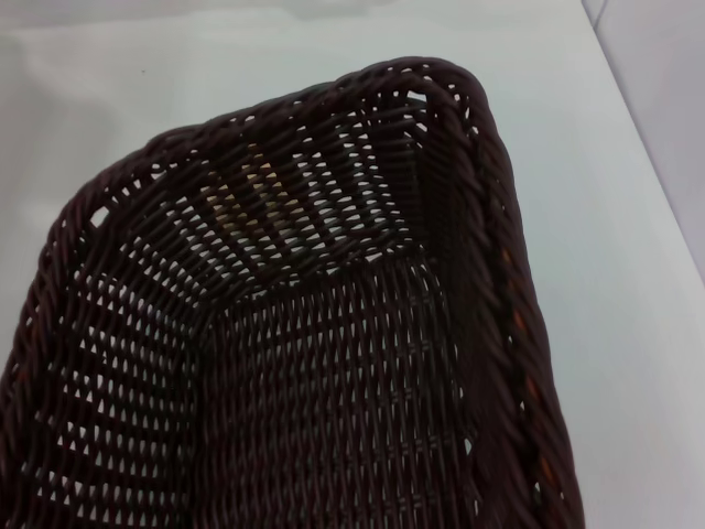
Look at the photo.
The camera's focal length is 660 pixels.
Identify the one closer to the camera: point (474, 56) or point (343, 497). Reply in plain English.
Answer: Closer: point (343, 497)
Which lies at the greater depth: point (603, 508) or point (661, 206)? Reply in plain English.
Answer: I'd go with point (661, 206).
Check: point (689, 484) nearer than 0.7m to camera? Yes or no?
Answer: Yes
